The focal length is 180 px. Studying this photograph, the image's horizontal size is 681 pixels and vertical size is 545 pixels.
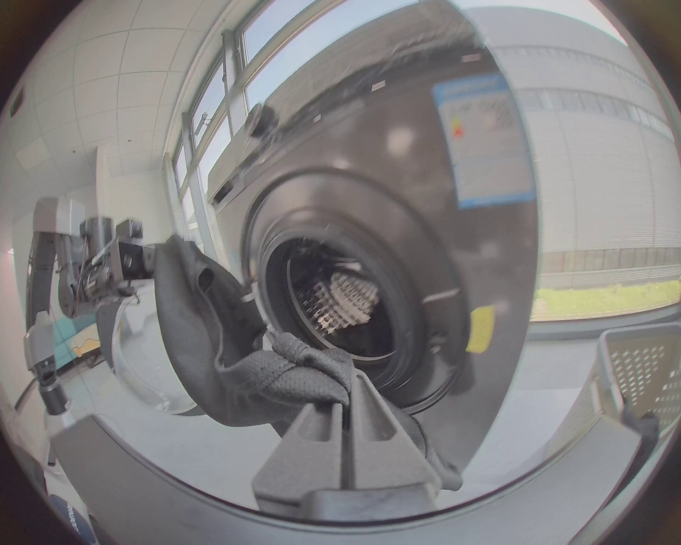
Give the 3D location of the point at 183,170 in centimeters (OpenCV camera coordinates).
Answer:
(-257.7, -165.6, 218.1)

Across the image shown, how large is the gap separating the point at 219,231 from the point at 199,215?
7.912 ft

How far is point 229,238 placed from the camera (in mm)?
395

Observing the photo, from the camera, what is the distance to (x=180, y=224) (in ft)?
8.422

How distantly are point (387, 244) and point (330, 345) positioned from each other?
33.6 cm

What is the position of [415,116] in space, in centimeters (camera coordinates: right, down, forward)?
(6.4, -13.6, 12.4)

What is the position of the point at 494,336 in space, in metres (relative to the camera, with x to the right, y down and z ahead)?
(0.155, 0.066, 0.148)

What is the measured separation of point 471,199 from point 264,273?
1.157 feet

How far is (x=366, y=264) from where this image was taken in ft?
0.701

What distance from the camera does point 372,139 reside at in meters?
0.153

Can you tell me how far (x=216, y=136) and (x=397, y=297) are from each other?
8.115 feet

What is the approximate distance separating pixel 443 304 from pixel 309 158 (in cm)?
22.6

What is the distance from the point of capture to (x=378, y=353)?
35.9 centimetres

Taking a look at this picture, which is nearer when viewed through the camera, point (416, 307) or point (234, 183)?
point (416, 307)

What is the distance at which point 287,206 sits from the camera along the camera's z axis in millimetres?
257

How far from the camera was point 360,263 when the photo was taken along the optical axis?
0.216 metres

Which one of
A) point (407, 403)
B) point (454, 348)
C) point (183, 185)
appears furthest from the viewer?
point (183, 185)

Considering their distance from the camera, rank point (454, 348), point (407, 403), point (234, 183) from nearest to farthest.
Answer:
point (454, 348), point (407, 403), point (234, 183)

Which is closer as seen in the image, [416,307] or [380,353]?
[416,307]

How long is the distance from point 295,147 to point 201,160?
279.8cm

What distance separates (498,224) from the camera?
121mm

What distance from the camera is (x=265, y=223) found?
0.301 meters

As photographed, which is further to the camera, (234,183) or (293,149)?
(234,183)
